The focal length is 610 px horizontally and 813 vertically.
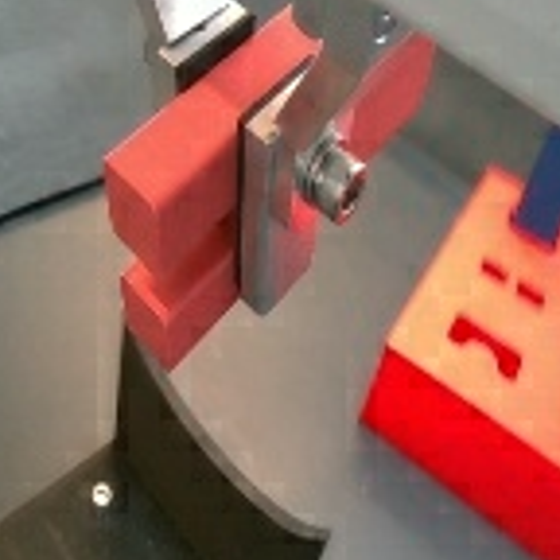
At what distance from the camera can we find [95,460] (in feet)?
0.985

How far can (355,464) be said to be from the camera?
0.356m

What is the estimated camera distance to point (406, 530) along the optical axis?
33.6 centimetres

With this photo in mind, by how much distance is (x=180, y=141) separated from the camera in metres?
0.128

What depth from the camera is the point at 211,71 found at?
0.458 ft

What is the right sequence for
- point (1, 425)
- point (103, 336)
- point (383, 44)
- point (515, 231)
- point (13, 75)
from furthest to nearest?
point (515, 231) > point (13, 75) > point (103, 336) > point (1, 425) > point (383, 44)

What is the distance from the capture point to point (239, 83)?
0.137m

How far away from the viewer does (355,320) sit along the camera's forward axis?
0.441 metres

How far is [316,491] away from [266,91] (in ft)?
0.767

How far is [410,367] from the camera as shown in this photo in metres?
0.350

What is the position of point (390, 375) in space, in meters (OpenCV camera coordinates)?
(0.063, 0.042, 0.358)

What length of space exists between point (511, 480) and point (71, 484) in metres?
0.235

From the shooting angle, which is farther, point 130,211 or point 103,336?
point 103,336

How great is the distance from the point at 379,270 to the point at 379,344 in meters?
0.069

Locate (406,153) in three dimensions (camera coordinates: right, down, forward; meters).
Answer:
(0.123, -0.092, 0.628)

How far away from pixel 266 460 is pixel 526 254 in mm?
231

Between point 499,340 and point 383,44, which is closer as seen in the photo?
point 383,44

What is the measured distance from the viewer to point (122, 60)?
48.9 centimetres

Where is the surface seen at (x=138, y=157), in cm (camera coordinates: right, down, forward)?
(-2.9, -1.9, 12.5)

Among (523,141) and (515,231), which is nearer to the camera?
(515,231)

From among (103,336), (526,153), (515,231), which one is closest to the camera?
(103,336)

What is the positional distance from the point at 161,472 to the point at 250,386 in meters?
0.095

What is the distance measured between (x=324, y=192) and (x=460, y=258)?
0.320 meters
